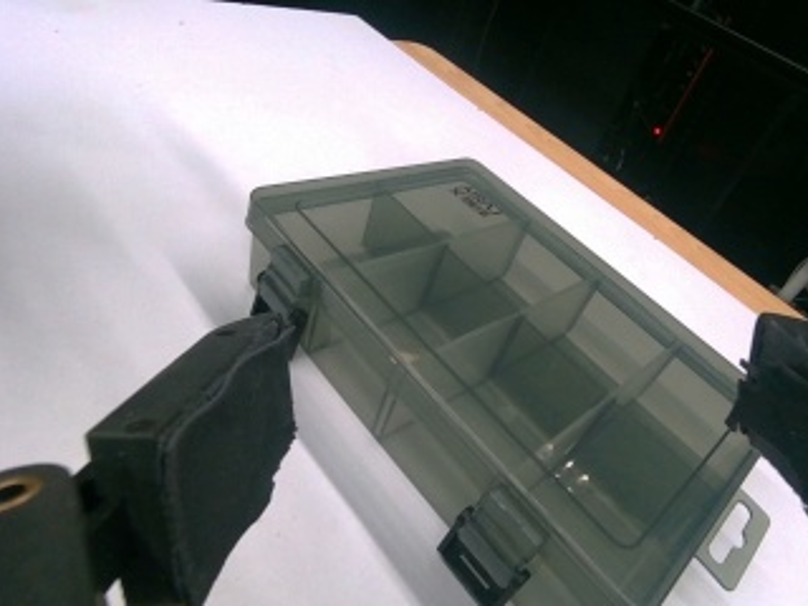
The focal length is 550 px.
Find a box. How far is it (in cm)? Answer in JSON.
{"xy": [541, 397], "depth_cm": 24.5}
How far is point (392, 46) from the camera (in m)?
0.543
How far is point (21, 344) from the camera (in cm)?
18.7
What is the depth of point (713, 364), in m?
0.239
